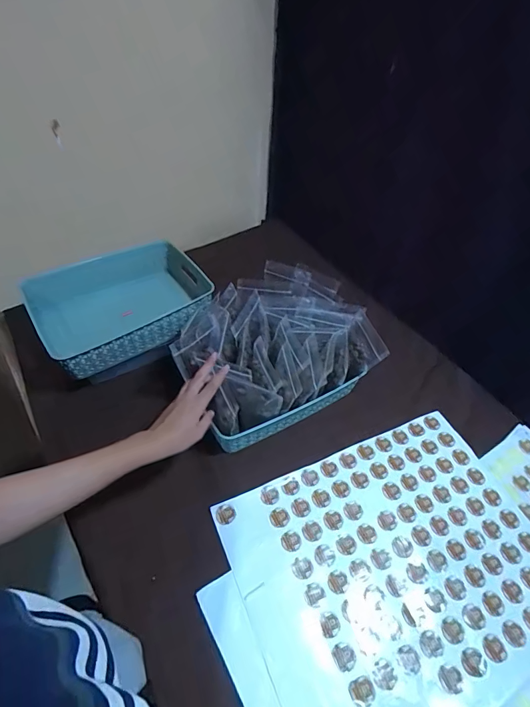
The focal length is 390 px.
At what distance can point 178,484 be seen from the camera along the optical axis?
24.71 inches

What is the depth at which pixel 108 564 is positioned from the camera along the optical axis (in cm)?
55.4

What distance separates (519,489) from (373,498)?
0.263 metres

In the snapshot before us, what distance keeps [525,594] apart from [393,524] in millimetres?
203

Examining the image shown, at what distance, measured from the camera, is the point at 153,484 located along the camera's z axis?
2.035ft

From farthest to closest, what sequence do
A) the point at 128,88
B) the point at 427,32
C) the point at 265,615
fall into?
the point at 427,32 → the point at 265,615 → the point at 128,88

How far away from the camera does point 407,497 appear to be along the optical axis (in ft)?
2.147

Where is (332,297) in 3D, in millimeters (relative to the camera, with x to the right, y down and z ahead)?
(130, -107, 744)

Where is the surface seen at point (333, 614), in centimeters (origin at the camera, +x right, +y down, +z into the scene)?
(9.7, 36.8, 54.6)

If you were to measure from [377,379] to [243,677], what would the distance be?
0.578 meters

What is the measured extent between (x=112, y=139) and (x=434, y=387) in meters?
0.732

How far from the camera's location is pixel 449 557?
1.967 ft

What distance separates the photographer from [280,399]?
603mm

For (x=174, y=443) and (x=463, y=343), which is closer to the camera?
(x=174, y=443)

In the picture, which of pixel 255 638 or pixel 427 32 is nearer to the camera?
pixel 255 638

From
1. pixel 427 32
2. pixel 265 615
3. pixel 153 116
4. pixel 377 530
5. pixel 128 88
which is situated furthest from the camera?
pixel 427 32

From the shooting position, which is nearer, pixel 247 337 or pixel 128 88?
pixel 128 88

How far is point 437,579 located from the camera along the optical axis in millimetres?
578

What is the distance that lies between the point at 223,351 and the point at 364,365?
0.253 metres

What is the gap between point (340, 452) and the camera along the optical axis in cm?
69.8

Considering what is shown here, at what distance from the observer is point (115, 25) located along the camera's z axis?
26.4cm

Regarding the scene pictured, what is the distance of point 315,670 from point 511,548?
354 mm

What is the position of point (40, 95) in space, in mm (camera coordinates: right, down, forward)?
(-224, -258, 388)
